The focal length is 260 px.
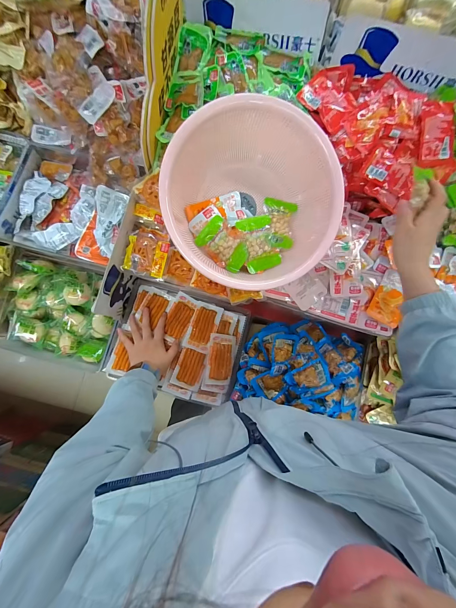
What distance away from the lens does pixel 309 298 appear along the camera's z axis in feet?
1.825

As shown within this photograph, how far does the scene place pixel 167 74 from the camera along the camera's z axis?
19.79 inches

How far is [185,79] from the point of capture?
53.6cm

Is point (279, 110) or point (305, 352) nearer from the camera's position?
point (279, 110)

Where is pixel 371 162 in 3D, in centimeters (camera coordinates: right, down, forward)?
(29.4, -28.9, 52.5)

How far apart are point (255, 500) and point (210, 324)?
17.39 inches

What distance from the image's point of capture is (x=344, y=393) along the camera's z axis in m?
0.606

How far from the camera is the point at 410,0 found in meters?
0.622

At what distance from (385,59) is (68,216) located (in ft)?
2.417

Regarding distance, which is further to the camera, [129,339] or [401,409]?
[129,339]

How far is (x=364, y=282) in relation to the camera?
56.5 cm

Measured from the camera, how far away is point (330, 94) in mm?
527

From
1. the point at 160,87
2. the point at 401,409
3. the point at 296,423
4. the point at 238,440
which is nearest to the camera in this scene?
the point at 238,440

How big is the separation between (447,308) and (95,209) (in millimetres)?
682

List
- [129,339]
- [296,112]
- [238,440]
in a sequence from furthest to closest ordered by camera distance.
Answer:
[129,339] → [296,112] → [238,440]

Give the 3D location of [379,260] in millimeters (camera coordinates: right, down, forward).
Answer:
(335, -96, 570)

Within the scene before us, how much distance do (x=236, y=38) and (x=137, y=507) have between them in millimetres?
786

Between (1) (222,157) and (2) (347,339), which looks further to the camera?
(2) (347,339)

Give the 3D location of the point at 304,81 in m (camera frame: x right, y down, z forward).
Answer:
(0.159, -0.461, 0.531)

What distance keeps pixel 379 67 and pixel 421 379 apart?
0.598 m

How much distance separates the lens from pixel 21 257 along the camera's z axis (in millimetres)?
650

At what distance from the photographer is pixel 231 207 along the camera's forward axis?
526mm

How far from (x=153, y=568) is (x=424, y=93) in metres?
0.829
